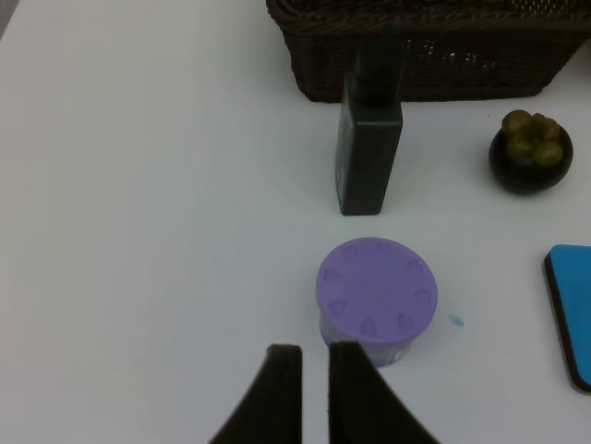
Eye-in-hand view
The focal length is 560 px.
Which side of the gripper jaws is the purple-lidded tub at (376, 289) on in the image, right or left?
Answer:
Right
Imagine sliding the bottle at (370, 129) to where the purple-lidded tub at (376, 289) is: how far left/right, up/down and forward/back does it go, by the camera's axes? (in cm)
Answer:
Right: 0.2 centimeters / down: 10.7 centimeters / back: 1.4 centimeters
